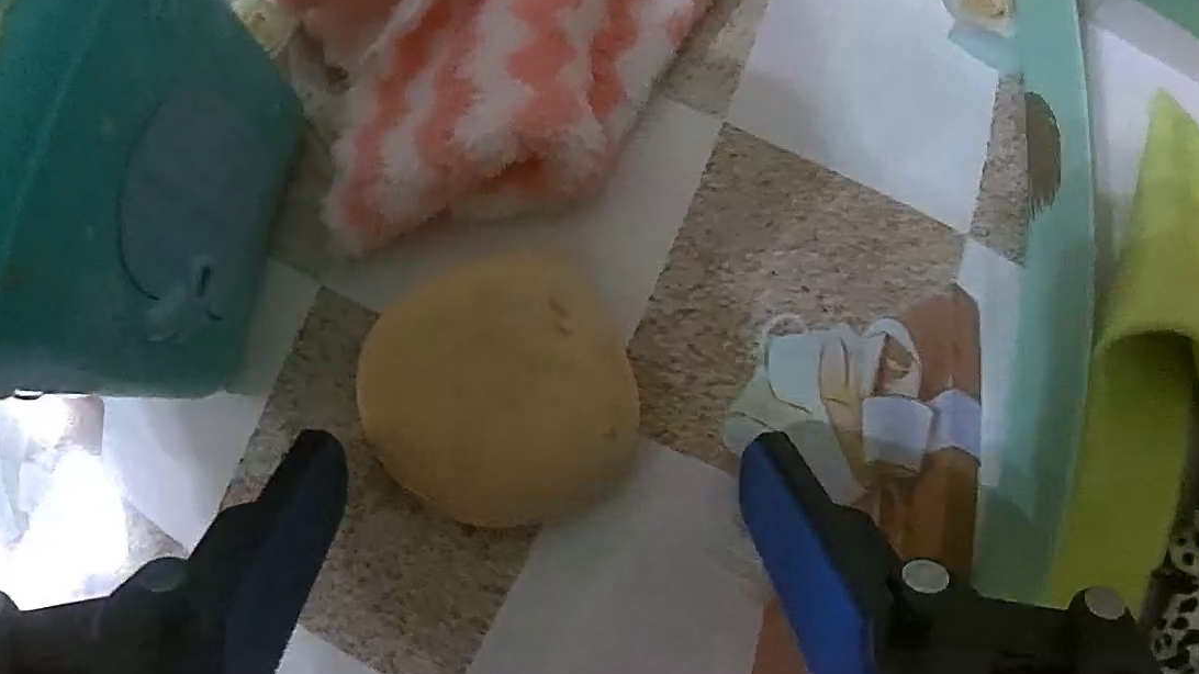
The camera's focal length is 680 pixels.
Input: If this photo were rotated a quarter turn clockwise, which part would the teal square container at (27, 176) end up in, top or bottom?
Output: top
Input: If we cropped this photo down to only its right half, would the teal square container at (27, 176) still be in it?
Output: no
